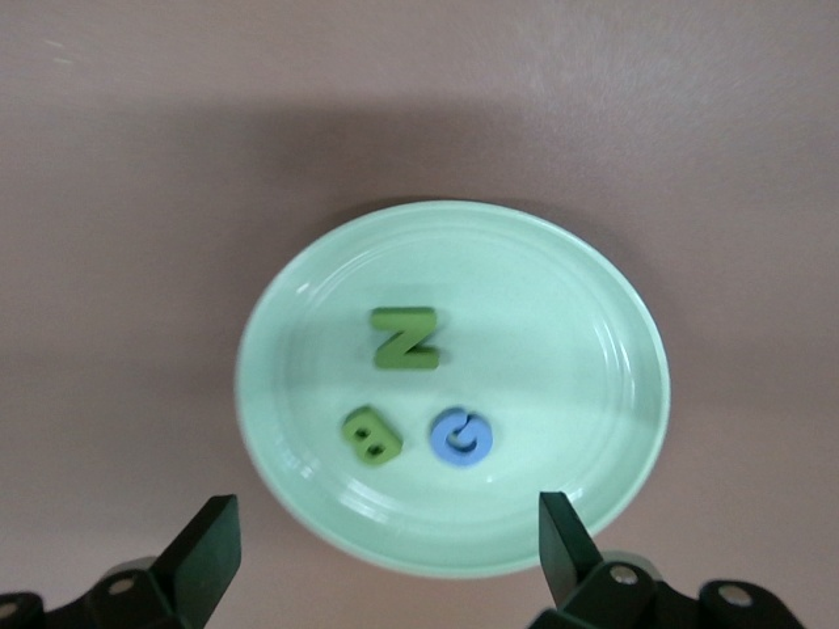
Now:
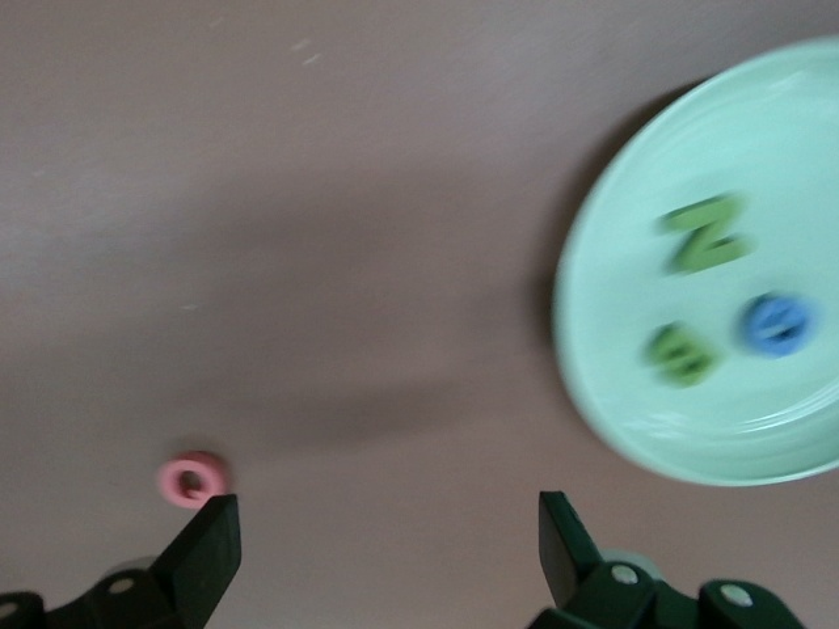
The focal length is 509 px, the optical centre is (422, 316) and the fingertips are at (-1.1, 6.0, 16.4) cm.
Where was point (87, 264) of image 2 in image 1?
out of view
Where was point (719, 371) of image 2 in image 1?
[398, 462]
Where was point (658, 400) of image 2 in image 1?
[340, 470]
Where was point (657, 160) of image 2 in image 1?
[366, 257]
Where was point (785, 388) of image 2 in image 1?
[460, 494]
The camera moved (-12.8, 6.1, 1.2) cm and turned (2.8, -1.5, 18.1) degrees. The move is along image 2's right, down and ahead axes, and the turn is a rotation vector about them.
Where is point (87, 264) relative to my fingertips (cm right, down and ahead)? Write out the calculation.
In image 1: out of view, so can't triangulate
Estimated depth ≈ 24.1 cm
Right of the camera ≈ -16.1 cm
Down from the camera ≈ -2.5 cm
From the fingertips = (right, down, depth) − fingertips = (-16.1, -2.5, 24.1) − (-1.1, 6.0, 16.4) = (-15.0, -8.5, 7.7) cm
Would the fingertips close on that exact spot? no
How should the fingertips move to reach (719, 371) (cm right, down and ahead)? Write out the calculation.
In image 1: (398, 462)
Lens distortion: small
With the camera's turn undone = (398, 462) rotated by (-2.8, 1.5, -18.1) degrees = (462, 487)
Disparity in x = 462 − 719 = -257 px
Pixels from centre = 462 − 422 = 40 px
Depth = (focal length × move right − pixels from centre × move ahead) / disparity = (509 × (-12.8) − 40 × 1.2) / (-257) = (-6515.2 − 48) / (-257) = -6563.2 / (-257) = 25.5 cm
Right of the camera ≈ 15.0 cm
Down from the camera ≈ 2.8 cm
From the fingertips = (right, down, depth) − fingertips = (15.0, 2.8, 25.5) − (-1.1, 6.0, 16.4) = (16.1, -3.2, 9.1) cm
Would the fingertips close on that exact spot? no
